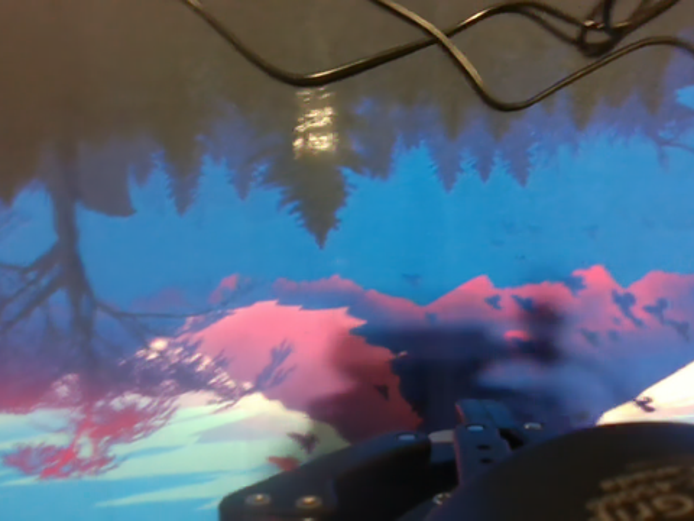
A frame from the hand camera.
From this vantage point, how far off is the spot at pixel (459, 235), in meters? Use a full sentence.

Measured from the camera, the spot at pixel (459, 235) is 0.422 meters away.

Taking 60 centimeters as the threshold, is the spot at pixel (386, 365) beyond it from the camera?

No.

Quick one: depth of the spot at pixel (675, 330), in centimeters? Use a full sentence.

Relative to the camera, the spot at pixel (675, 330) sits at a depth of 42.9 centimeters.

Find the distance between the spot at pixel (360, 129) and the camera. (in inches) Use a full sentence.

The camera sees the spot at pixel (360, 129) at a depth of 16.4 inches.

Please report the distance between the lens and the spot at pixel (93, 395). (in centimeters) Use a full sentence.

The spot at pixel (93, 395) has a depth from the camera of 42.5 centimeters.

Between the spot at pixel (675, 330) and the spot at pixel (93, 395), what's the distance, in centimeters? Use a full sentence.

Measured in 3D, the distance from the spot at pixel (675, 330) to the spot at pixel (93, 395) is 38.3 centimeters.

